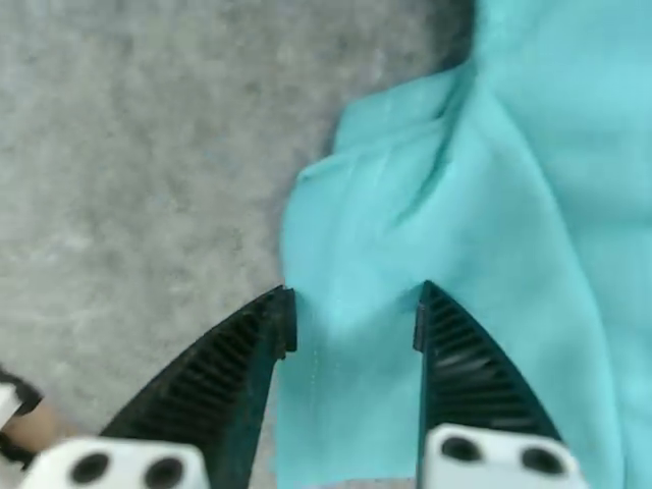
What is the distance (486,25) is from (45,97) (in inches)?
3.88

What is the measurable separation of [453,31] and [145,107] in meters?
0.07

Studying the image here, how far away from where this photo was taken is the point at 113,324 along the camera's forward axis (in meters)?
0.14

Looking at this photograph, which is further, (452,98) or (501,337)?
(501,337)

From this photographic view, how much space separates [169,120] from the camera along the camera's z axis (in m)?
0.11

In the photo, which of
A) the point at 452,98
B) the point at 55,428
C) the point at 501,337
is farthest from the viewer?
the point at 55,428

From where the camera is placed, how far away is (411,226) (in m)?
0.11

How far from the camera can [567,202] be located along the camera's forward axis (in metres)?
0.11

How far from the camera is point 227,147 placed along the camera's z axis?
11.0 cm

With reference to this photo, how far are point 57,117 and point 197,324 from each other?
6.6 cm

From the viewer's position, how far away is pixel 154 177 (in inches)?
4.56

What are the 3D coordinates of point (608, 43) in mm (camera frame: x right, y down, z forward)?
(57, -39, 92)

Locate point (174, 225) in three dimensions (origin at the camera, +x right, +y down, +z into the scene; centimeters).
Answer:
(-3.8, -0.4, 12.2)

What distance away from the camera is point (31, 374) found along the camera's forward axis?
0.512ft

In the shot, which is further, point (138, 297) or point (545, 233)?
point (138, 297)

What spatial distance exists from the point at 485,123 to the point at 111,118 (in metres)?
0.09

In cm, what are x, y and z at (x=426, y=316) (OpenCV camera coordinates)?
(2.5, 1.8, 11.1)

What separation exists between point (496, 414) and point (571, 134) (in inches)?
2.37

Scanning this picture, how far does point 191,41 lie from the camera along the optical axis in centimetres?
9.9

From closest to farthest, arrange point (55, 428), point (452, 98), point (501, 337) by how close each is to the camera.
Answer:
point (452, 98) < point (501, 337) < point (55, 428)

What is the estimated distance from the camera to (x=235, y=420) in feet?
0.29

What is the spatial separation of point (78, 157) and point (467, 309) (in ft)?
0.35
